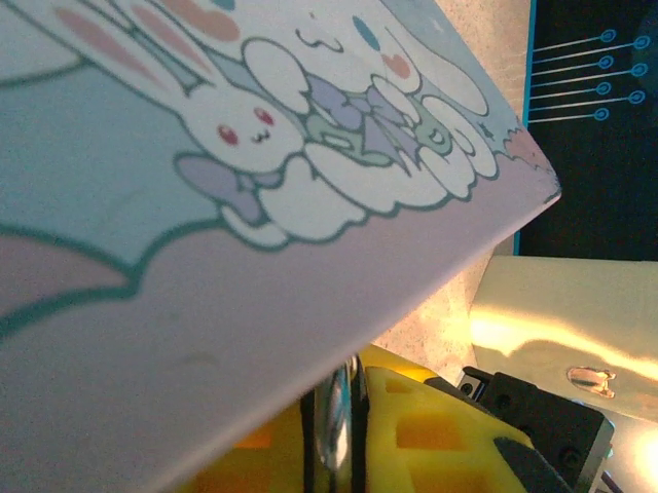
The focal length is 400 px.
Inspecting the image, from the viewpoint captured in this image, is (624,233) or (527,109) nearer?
(624,233)

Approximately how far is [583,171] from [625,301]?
0.29 meters

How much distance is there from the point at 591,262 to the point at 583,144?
0.839 ft

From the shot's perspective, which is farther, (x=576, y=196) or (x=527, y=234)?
(x=527, y=234)

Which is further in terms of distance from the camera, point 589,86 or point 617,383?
point 589,86

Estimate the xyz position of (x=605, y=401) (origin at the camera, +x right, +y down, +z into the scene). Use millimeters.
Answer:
(261, 147, 374)

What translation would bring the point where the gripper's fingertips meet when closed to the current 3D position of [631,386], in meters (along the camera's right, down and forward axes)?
(0.273, 0.093, 0.265)

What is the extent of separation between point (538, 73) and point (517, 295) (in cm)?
39.7

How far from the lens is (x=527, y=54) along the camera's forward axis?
600 millimetres

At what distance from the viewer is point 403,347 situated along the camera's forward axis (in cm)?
32.4

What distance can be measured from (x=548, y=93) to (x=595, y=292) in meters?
0.37

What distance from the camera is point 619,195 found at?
555 mm

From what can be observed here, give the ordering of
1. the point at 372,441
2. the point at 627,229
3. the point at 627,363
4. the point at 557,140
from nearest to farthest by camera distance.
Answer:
the point at 372,441 → the point at 627,363 → the point at 627,229 → the point at 557,140

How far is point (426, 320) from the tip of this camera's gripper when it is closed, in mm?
278

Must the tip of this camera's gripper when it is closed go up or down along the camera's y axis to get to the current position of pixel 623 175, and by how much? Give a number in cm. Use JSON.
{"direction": "up", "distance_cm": 13.3}

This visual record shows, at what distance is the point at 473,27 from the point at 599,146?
30.9cm

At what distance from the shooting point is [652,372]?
1.141 feet

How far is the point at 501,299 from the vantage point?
0.43m

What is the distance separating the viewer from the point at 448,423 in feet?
0.23

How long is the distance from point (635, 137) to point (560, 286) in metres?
0.30

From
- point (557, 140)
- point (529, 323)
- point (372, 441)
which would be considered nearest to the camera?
point (372, 441)

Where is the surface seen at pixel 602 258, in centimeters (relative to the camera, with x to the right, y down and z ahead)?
(39.3, 1.8, 56.8)

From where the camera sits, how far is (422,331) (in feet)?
1.15

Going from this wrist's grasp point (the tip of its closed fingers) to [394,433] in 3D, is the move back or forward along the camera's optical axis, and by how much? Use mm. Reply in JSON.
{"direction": "back", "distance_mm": 29}

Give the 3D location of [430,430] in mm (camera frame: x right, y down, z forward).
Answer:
(18, 32, 69)

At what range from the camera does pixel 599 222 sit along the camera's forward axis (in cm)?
57.0

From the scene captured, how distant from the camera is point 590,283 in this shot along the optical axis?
0.39 metres
